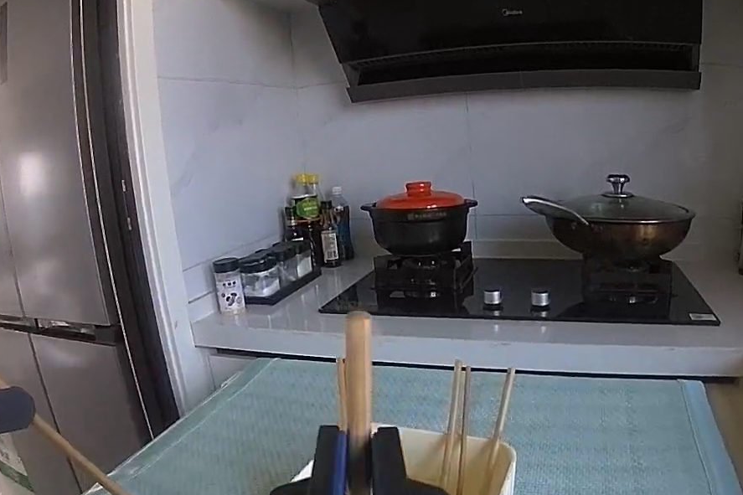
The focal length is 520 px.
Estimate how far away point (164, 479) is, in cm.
59.3
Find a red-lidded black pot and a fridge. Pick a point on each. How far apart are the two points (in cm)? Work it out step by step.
Red-lidded black pot: pixel (416, 221), depth ≈ 100.9 cm
Fridge: pixel (30, 229), depth ≈ 107.5 cm
Gap in the image plane ≈ 92.0 cm
Depth gap = 107.5 - 100.9 = 6.6 cm
Total distance = sqrt(gap in the image plane^2 + depth gap^2) = sqrt(92.0^2 + 6.6^2) = 92.2 cm
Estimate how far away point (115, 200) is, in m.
0.89
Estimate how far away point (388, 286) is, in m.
1.06
